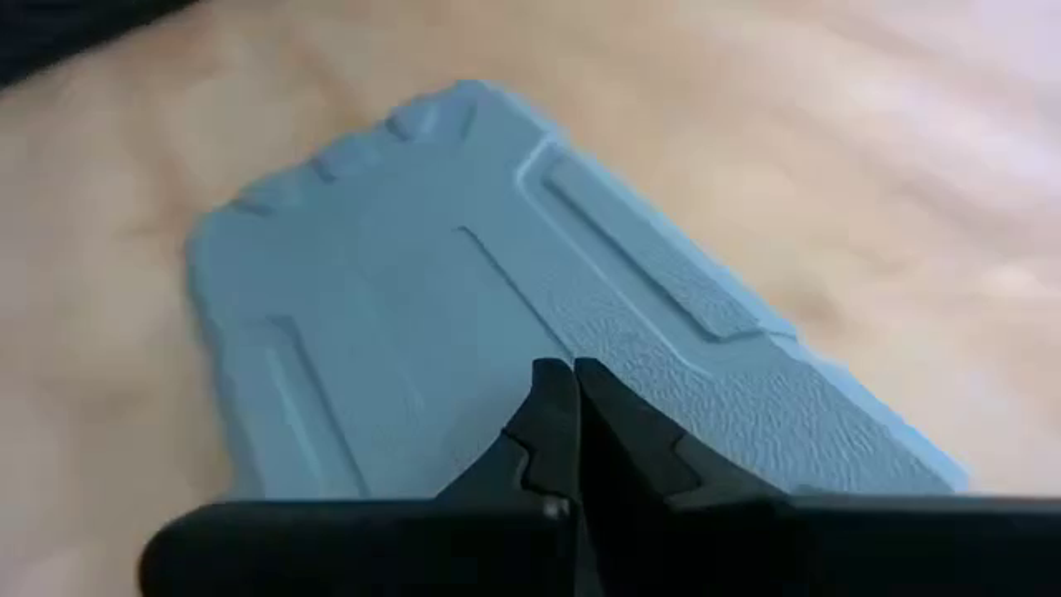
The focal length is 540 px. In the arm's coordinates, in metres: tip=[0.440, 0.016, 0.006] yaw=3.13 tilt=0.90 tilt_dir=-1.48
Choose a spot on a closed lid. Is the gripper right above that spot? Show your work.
Closed lid: pixel (496, 359)
Spot straight below the gripper: (587, 420)
Gap right in the image ≈ -0.019 m
Gap up in the image ≈ 0.010 m
Image right, in the arm's axes = (cos(yaw), sin(yaw)) = (cos(3.13), sin(3.13)) = (-1.000, 0.012)
Image up, in the arm's axes = (-sin(yaw), cos(yaw)) = (-0.012, -1.000)
Move = gap right · image right + gap up · image up = -0.019 · (-1.000, 0.012) + 0.010 · (-0.012, -1.000) = (0.019, -0.010) m
Target = tip + move = (0.440, 0.016) + (0.019, -0.010) = (0.459, 0.006) m
Length of the move = √(0.019² + (-0.010)²) = 0.021 m
Lined up (within 0.02 m)? 0.021 ≥ 0.02, so no
